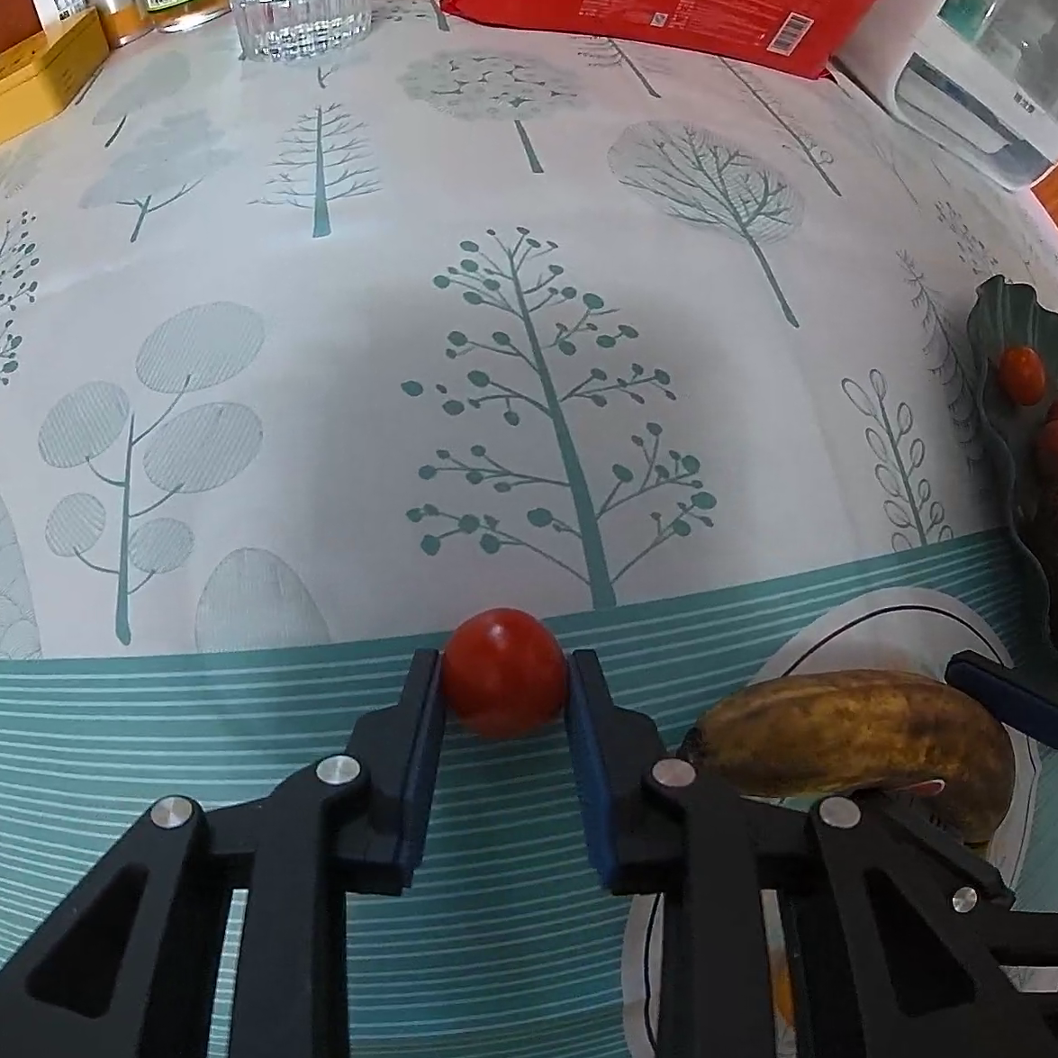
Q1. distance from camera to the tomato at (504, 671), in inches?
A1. ~4.3 in

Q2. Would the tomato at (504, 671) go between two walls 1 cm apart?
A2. no

